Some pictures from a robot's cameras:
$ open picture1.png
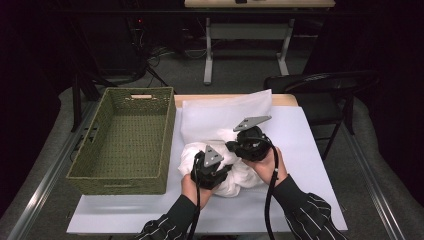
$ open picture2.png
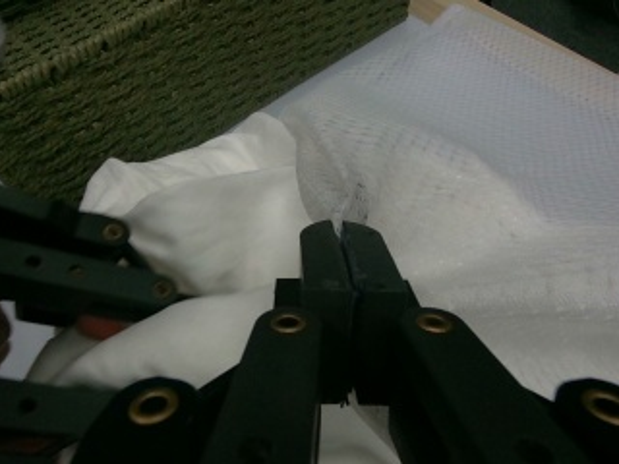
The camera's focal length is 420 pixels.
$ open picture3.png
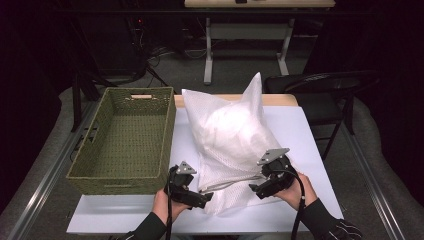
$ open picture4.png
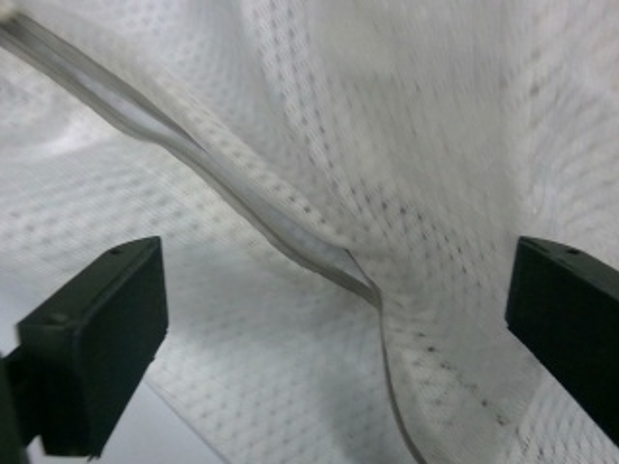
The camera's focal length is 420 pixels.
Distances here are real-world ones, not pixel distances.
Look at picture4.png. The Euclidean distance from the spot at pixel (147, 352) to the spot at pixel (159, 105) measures 5.1 inches.
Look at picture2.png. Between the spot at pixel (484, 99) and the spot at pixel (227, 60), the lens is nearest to the spot at pixel (227, 60).
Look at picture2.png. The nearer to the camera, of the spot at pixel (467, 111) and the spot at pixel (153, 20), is the spot at pixel (153, 20).
